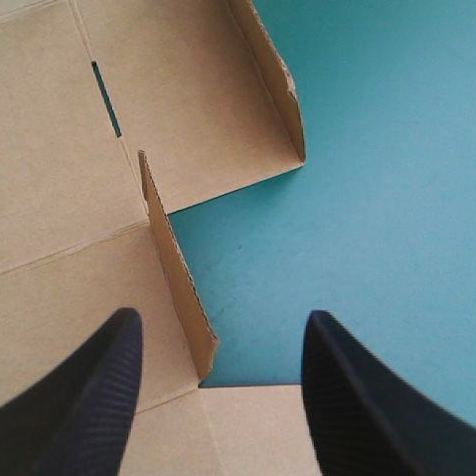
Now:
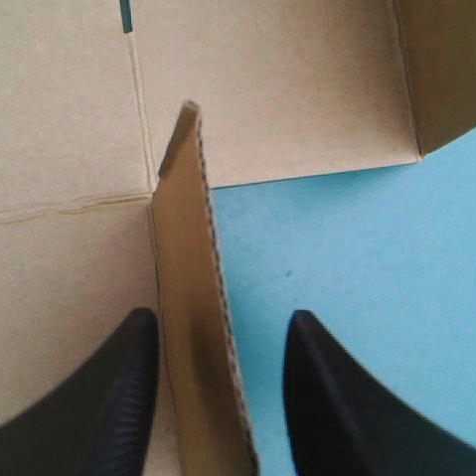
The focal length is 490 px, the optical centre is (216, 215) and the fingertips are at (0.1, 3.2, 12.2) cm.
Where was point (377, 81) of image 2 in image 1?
[266, 128]
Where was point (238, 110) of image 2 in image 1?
[189, 162]
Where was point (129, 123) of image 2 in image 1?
[129, 184]
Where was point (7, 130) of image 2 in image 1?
[63, 204]
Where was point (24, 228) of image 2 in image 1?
[82, 255]
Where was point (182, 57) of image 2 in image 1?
[152, 142]
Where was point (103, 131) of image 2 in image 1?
[116, 192]
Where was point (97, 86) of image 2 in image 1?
[108, 169]
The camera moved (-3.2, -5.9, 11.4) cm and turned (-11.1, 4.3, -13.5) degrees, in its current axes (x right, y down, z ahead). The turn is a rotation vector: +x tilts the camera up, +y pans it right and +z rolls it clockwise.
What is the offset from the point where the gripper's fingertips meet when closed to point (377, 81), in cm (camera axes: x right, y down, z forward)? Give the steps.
Same point in image 1: (266, 128)
Lens distortion: small
Without the rotation = (266, 128) rotated by (11.1, -4.3, 13.5) degrees = (262, 38)
Disparity in x = 262 - 377 = -115 px
Pixels from centre = 262 - 216 = 46 px
Depth = (focal length * move right - pixels from centre * move ahead) / disparity = (490 * (-3.2) - 46 * 11.4) / (-115) = (-1568 - 524.4) / (-115) = -2092.4 / (-115) = 18.2 cm
Right of the camera = (x - centre x) * depth / focal length = (377 - 216) * 18.2 / 490 = 6.0 cm
Down from the camera = (y - centre y) * depth / focal length = (81 - 215) * 18.2 / 490 = -5.0 cm
From the fingertips = (right, down, depth) - fingertips = (6.0, -5.0, 18.2) - (0.1, 3.2, 12.2) = (5.9, -8.2, 6.0) cm
Would closing now pinch that exact spot? no
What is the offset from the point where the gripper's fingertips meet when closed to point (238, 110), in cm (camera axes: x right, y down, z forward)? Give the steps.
Same point in image 1: (189, 162)
Lens distortion: small
Without the rotation = (189, 162) rotated by (11.1, -4.3, 13.5) degrees = (176, 53)
Disparity in x = 176 - 238 = -62 px
Pixels from centre = 176 - 216 = -40 px
Depth = (focal length * move right - pixels from centre * move ahead) / disparity = (490 * (-3.2) - (-40) * 11.4) / (-62) = (-1568 - (-456)) / (-62) = -1112 / (-62) = 17.9 cm
Right of the camera = (x - centre x) * depth / focal length = (238 - 216) * 17.9 / 490 = 0.8 cm
Down from the camera = (y - centre y) * depth / focal length = (110 - 215) * 17.9 / 490 = -3.8 cm
From the fingertips = (right, down, depth) - fingertips = (0.8, -3.8, 17.9) - (0.1, 3.2, 12.2) = (0.7, -7.0, 5.7) cm
Would closing now pinch that exact spot? no
